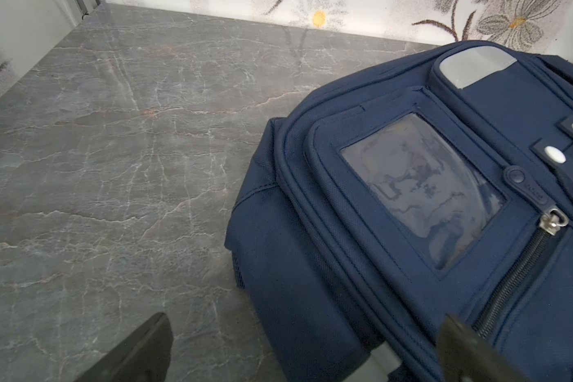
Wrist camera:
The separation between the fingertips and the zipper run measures 159 millimeters.
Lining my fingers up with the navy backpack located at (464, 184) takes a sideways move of 100 millimeters right.
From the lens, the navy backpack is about 164 millimeters away.
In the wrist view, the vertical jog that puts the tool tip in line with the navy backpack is 9 millimeters up.
